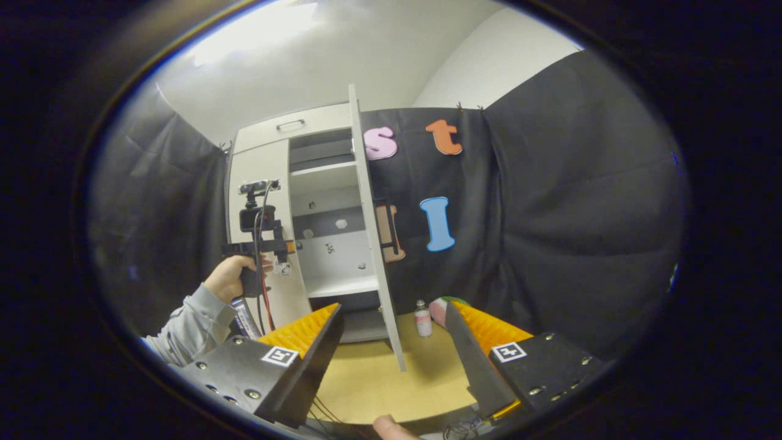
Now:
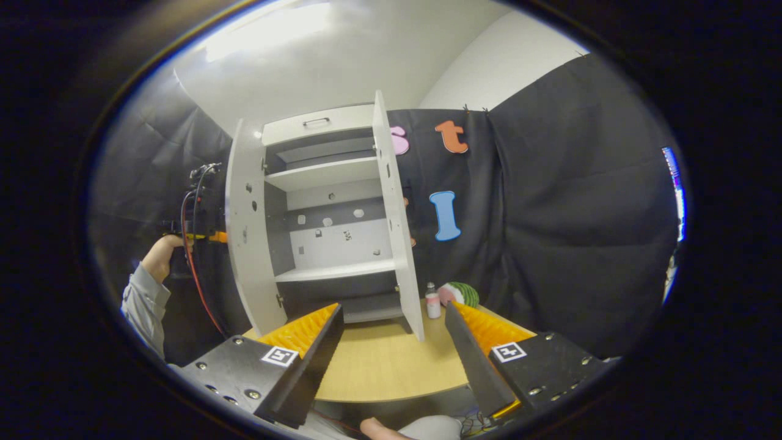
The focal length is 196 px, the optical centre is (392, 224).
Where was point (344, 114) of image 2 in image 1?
[321, 115]
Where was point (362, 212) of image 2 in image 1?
[345, 222]
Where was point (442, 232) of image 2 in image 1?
[434, 242]
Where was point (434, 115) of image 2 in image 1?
[425, 114]
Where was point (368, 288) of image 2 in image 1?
[356, 303]
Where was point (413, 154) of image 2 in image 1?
[402, 157]
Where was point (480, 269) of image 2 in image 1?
[477, 280]
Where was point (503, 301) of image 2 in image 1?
[501, 311]
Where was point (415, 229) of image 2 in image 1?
[405, 239]
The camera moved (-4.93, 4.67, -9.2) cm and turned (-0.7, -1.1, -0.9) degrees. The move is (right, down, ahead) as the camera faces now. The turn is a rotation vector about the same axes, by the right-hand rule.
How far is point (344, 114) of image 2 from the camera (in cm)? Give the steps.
In image 1: (321, 115)
Lens distortion: too large to triangulate
Depth by eye ≈ 70.9 cm
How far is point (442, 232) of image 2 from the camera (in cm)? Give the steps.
In image 1: (434, 242)
Lens distortion: small
With the camera's turn undone = (434, 242) rotated by (0.7, 1.1, 0.9) degrees = (438, 240)
Parallax in y = 240 - 232 = 8 px, too small to triangulate
Depth by eye ≈ 110.9 cm
